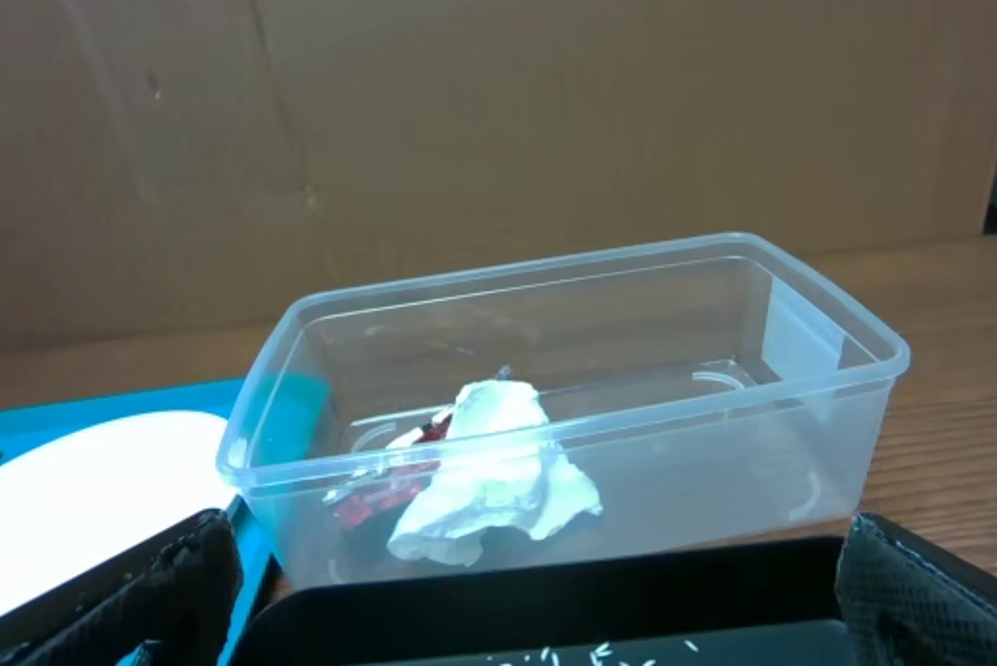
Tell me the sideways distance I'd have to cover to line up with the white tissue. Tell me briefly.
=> For the white tissue: 1.0cm to the left.
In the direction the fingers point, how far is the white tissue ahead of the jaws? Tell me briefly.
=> 15.6cm or so.
